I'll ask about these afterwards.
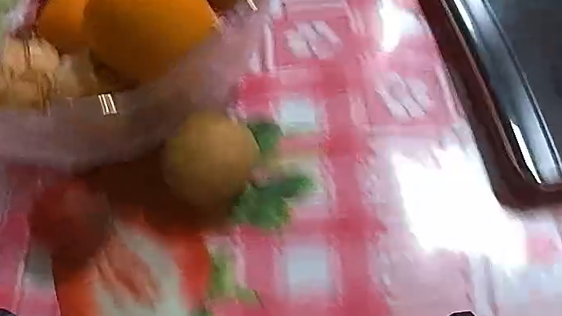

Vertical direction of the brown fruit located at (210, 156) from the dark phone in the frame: down
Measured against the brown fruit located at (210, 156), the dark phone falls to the right in the image.
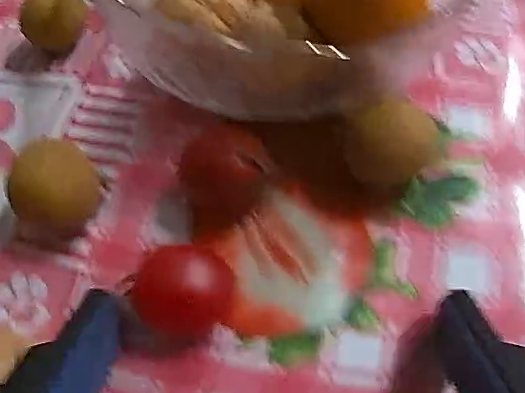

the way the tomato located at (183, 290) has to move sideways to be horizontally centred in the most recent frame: right.
